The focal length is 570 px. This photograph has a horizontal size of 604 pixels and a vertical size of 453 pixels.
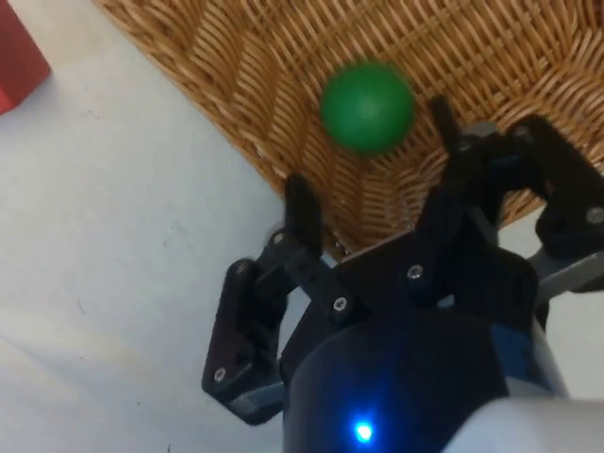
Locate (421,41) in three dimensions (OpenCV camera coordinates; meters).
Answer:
(0.057, -0.094, 0.278)

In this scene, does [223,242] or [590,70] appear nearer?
[590,70]

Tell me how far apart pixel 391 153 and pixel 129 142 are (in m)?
0.15

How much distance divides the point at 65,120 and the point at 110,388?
0.734 feet

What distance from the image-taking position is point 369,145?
11.15 inches

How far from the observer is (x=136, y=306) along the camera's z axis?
0.40 meters

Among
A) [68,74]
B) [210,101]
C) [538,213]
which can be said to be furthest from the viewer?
[538,213]

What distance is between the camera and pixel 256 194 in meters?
0.34

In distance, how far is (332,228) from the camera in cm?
28.0

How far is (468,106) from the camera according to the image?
29.8 centimetres

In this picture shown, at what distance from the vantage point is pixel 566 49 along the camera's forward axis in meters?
0.28

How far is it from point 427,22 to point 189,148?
0.14m

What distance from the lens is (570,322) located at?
414mm

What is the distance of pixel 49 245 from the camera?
363 mm

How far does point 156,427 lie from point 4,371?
0.410ft

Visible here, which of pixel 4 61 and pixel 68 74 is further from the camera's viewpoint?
pixel 68 74

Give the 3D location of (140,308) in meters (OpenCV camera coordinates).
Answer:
(-0.113, 0.049, 0.397)

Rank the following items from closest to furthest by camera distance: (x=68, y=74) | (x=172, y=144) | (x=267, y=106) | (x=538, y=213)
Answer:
(x=267, y=106)
(x=68, y=74)
(x=172, y=144)
(x=538, y=213)

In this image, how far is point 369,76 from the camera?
0.886ft

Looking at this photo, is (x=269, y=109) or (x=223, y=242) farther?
(x=223, y=242)

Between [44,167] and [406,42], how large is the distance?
21.1cm

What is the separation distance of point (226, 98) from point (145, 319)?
0.21m

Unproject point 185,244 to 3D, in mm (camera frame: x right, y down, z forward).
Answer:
(-75, 5, 366)
